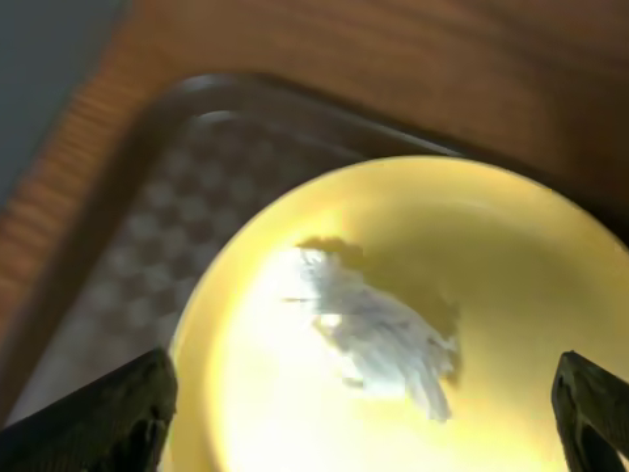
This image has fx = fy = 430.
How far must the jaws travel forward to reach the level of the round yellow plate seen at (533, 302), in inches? 2.5 inches
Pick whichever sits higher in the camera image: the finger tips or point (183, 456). the finger tips
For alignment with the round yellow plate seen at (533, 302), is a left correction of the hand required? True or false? false
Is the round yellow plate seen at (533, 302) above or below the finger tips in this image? above
